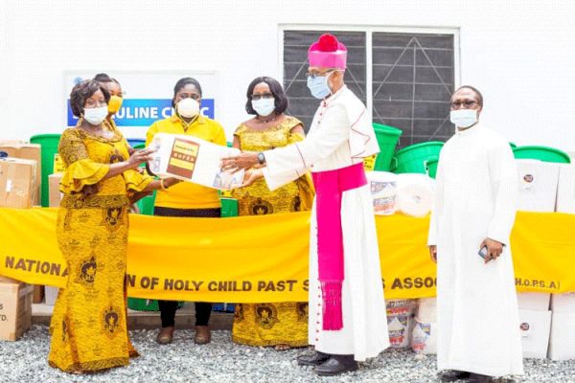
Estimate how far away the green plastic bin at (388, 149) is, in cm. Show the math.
Edges: (387, 125), (377, 171)
Actual size ≈ 35.5 cm
Size in the image = √((387 - 377)² + (171 - 125)²) = 47 px
Focal length ≈ 720 px
Distance = focal length · actual size / size in the image = 720 · 35.5 / 47 = 543.8 cm
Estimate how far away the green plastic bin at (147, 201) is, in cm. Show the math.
Edges: (153, 192), (153, 214)
Actual size ≈ 16.4 cm
Size in the image = 214 - 192 = 22 px
Distance = focal length · actual size / size in the image = 720 · 16.4 / 22 = 536.7 cm
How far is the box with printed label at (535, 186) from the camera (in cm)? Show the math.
Edges: (537, 160), (537, 211)
Actual size ≈ 32.1 cm
Size in the image = 211 - 160 = 51 px
Distance = focal length · actual size / size in the image = 720 · 32.1 / 51 = 453.2 cm
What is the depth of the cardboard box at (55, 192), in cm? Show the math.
Edges: (55, 172), (55, 207)
Actual size ≈ 24.2 cm
Size in the image = 207 - 172 = 35 px
Distance = focal length · actual size / size in the image = 720 · 24.2 / 35 = 497.8 cm
